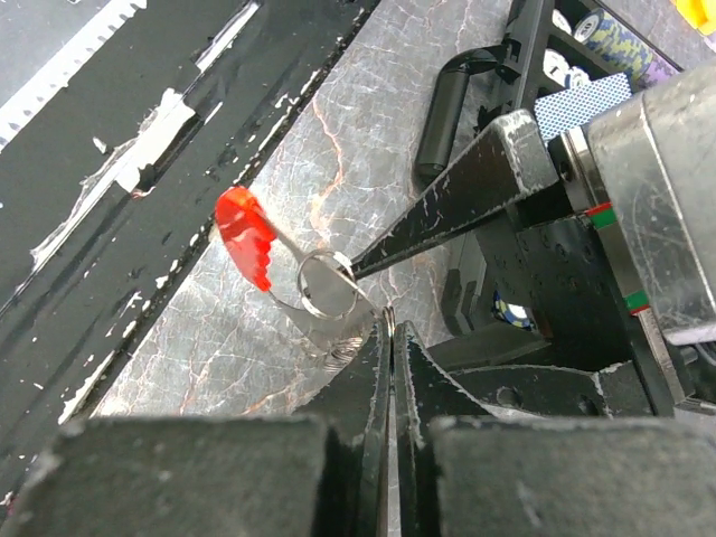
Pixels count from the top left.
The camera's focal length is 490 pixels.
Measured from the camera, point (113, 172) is 31 cm away.
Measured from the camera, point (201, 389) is 31 cm away.
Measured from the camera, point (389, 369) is 10 cm away.
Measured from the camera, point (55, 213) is 29 cm away.
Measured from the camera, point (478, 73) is 40 cm away.
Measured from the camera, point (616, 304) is 12 cm away.
